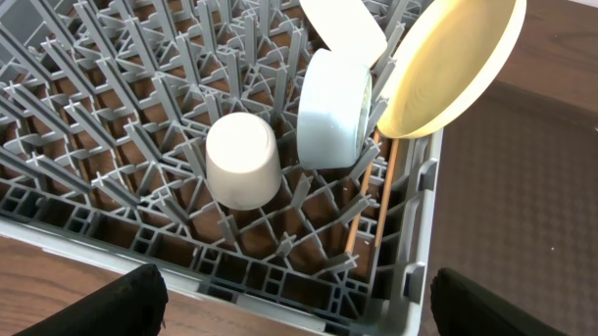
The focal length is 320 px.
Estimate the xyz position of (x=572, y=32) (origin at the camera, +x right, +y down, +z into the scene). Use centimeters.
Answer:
(45.5, -22.6, 52.7)

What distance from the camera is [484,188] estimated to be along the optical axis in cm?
39.2

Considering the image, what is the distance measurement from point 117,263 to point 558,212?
483mm

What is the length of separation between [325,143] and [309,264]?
13.7cm

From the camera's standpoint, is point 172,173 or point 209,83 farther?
point 209,83

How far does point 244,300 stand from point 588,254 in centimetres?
41.3

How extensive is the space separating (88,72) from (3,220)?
0.741ft

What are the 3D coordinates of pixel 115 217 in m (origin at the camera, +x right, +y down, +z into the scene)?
(-0.183, 0.050, 0.315)

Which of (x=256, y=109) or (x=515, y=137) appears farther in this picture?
(x=515, y=137)

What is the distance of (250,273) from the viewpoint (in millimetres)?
318

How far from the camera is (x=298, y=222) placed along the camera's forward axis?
0.348 m

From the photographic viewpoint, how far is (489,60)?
9.51 inches

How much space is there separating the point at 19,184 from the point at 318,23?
342 millimetres

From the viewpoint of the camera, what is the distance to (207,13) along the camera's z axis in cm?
34.6

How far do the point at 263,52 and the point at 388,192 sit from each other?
0.240 m

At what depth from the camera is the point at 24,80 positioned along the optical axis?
35.7 centimetres

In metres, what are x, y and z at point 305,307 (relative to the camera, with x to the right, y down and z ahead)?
(0.006, 0.135, 0.306)

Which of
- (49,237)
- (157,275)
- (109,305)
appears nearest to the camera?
(109,305)

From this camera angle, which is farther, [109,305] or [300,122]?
[300,122]

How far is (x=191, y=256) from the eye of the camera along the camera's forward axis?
31.9 centimetres

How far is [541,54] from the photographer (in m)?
0.500

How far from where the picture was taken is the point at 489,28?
0.923ft

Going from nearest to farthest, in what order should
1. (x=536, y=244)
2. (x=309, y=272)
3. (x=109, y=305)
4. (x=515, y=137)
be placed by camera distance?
(x=109, y=305) → (x=309, y=272) → (x=536, y=244) → (x=515, y=137)
